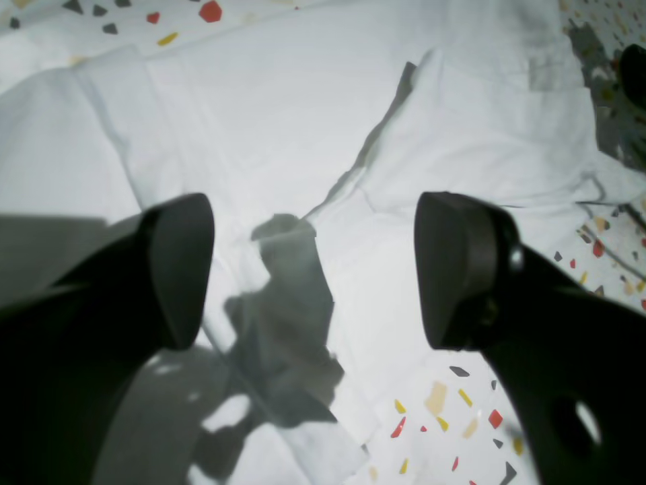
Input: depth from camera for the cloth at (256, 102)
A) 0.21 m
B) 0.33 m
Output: A
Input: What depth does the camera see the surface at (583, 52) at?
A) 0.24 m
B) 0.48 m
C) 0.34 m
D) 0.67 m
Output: C
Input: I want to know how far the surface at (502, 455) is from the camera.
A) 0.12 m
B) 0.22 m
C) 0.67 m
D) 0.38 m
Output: B
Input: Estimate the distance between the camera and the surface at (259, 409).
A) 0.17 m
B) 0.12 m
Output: A
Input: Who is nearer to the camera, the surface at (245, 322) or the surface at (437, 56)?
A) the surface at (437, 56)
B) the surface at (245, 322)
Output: B
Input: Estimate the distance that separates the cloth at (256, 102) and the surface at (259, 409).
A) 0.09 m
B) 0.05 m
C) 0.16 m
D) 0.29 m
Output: C
